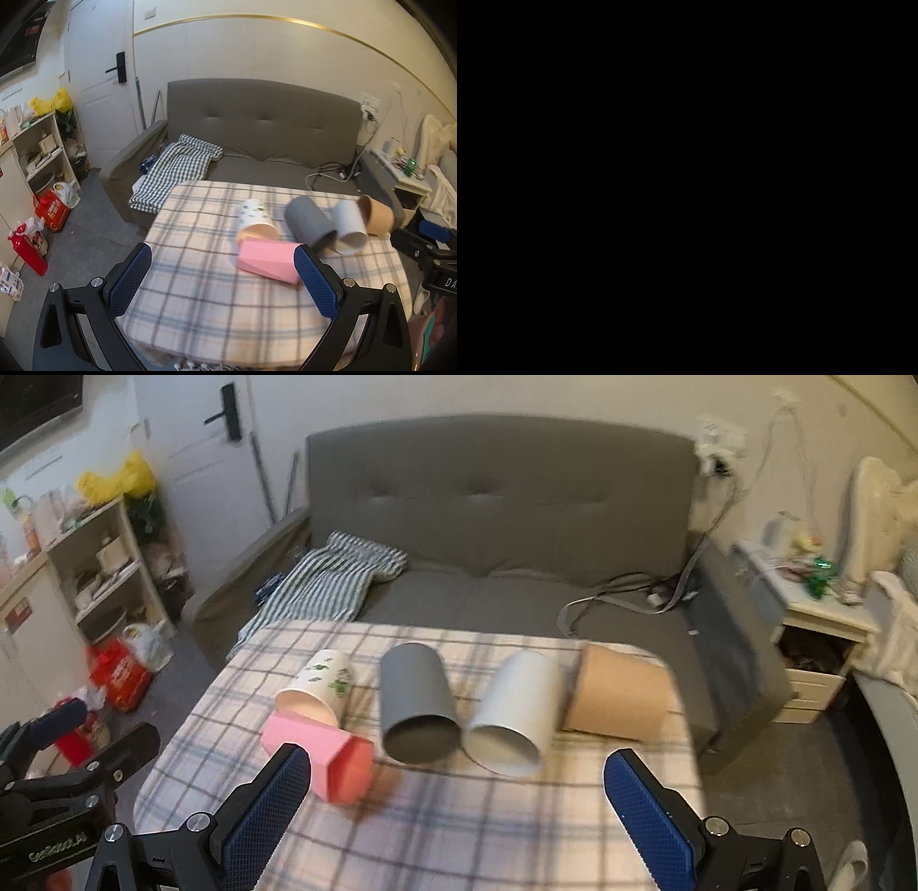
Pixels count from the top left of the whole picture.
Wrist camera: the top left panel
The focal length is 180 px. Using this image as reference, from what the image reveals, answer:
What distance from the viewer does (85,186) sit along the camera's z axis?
51.96 inches

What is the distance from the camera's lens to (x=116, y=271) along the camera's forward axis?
0.07 meters

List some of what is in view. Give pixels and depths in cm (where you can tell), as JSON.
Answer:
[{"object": "tan cup", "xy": [377, 214]}, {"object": "checked cloth", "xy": [177, 168], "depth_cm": 78.5}, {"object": "light grey cup", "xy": [350, 225], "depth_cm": 25.4}, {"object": "pink angular cup", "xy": [268, 260], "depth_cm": 22.9}, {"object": "shelf", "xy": [42, 151]}, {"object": "dark grey cup", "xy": [310, 221], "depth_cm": 27.0}]

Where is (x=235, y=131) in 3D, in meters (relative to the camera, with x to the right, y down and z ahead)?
(0.071, -0.351, 0.913)

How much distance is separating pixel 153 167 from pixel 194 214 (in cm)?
51.6

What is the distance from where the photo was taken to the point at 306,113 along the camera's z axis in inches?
30.60

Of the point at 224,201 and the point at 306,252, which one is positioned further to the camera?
the point at 224,201

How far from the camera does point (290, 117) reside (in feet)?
2.66

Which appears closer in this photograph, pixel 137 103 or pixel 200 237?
pixel 200 237

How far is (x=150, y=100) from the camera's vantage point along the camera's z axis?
99.3cm

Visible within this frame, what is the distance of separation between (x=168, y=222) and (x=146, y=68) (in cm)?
109.9

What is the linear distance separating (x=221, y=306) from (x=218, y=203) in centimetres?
22.9

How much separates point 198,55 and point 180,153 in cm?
60.2

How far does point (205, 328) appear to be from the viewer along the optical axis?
19.3 cm

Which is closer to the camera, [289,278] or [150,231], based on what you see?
[289,278]

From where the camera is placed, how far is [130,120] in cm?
114.1

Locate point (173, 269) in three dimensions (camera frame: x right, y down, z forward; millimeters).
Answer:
(-81, 123, 267)

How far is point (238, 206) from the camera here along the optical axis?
388 mm
